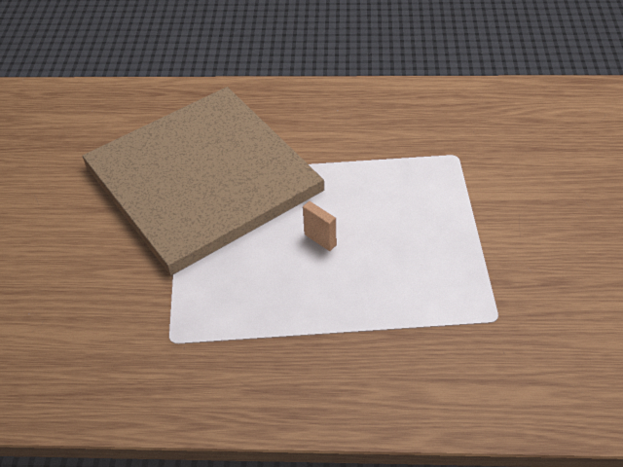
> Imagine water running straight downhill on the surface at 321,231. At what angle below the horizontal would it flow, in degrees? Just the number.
90
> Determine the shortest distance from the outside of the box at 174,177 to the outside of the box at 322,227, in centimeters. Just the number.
4.4
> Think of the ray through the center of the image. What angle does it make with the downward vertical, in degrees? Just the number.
40
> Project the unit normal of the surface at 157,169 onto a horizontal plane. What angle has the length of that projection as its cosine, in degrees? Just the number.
90
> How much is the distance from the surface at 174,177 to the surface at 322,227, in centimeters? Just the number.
23.1
